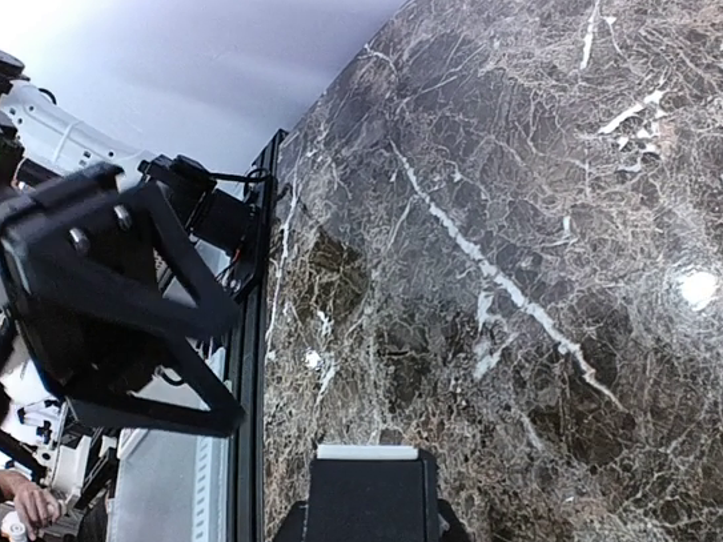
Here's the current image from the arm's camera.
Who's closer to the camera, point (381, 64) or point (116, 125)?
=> Point (381, 64) is the nearer one.
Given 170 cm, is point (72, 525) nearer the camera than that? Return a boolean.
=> true
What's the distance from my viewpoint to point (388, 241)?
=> Its depth is about 30.3 cm.
